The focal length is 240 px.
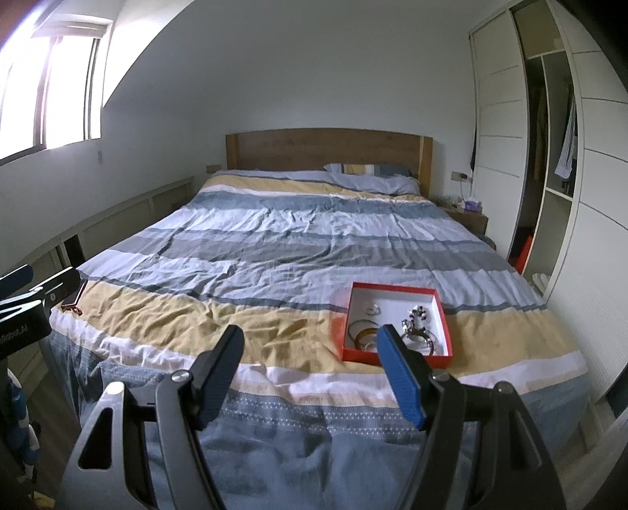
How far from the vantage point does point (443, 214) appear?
122.1 centimetres

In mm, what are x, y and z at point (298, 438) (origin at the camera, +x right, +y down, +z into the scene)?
(-17, 237, 264)

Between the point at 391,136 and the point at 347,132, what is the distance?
378 mm

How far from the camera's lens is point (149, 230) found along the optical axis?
0.970 m

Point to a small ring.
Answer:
[373,309]

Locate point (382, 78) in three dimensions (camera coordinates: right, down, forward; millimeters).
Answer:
(626, -1620, 1571)

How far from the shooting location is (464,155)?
175.3 centimetres

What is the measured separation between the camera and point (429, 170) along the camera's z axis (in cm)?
182.5

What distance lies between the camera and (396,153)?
182.1cm

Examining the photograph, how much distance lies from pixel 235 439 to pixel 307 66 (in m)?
2.403

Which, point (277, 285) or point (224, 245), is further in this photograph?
point (224, 245)

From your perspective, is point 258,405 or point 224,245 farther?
point 224,245

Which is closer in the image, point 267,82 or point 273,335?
point 273,335

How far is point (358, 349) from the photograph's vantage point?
0.384 meters

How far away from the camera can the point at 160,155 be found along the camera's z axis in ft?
5.356

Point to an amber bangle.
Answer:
(362, 335)

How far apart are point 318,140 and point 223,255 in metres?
1.563

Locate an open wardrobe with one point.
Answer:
[550,156]

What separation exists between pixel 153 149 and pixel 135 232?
2.325 ft

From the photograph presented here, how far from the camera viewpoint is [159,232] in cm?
95.4
